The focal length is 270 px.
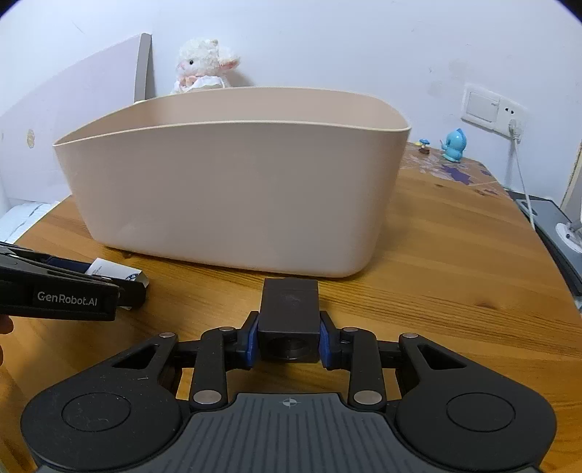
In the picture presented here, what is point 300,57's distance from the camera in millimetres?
479

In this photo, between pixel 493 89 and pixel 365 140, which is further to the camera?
pixel 493 89

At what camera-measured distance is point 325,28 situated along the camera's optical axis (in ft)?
1.383

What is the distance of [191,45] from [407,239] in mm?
566

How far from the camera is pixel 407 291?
0.652 ft

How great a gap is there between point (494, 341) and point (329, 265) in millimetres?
145

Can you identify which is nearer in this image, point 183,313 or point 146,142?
point 146,142

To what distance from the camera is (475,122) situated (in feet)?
1.464

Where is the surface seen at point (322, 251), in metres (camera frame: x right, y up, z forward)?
(0.022, 0.002, 0.179)

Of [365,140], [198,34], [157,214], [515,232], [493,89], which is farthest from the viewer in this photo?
[198,34]

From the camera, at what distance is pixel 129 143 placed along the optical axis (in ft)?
0.442

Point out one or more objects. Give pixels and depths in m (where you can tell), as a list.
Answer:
- cable [512, 127]
- dark brown cube-shaped block [289, 316]: 0.126 m
- white box [116, 270]: 0.183 m
- big beige plastic tub [233, 197]: 0.155 m
- plush lamb [203, 67]: 0.446 m

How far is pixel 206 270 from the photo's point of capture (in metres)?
0.214

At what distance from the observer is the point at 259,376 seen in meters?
0.146

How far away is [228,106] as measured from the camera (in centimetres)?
29.8

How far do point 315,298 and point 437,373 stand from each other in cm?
7.9

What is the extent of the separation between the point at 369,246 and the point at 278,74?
527 millimetres

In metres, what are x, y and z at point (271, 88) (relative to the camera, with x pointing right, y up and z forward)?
(-0.021, 0.198, 0.280)
